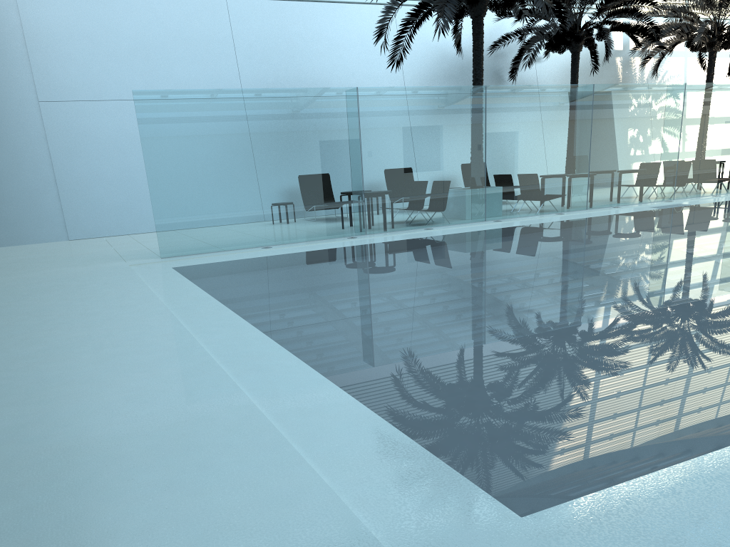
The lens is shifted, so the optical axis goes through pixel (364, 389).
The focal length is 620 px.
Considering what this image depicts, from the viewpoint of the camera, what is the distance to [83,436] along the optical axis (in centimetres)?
340

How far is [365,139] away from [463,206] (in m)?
2.59

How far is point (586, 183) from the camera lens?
14.2 metres

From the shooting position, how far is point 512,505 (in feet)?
8.35

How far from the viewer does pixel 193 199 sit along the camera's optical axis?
10694 millimetres

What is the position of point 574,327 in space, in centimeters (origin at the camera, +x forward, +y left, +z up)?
(503, -170, 50)

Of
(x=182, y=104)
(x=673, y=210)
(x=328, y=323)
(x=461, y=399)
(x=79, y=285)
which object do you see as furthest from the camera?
(x=673, y=210)

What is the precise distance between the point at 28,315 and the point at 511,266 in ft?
18.8

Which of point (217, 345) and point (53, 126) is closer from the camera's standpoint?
point (217, 345)

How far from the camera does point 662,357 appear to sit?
4202 mm

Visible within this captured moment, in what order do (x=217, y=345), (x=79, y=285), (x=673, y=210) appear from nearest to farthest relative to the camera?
(x=217, y=345) → (x=79, y=285) → (x=673, y=210)

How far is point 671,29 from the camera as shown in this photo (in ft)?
66.2

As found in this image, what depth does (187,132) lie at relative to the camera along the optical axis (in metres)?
10.4

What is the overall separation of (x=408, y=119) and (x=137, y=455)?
10591 mm

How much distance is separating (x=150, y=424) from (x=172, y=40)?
52.2ft

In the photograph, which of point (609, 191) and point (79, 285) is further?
point (609, 191)

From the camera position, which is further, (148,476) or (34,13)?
(34,13)

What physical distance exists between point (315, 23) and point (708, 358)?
17.1 meters

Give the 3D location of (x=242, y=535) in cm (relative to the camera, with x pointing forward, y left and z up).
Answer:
(237, 47, -56)

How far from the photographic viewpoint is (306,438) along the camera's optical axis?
325 centimetres

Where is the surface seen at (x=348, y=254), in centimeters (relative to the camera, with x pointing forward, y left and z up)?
(1006, 27, 218)

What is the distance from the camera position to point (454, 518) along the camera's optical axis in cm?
245

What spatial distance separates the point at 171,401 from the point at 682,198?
1570 cm
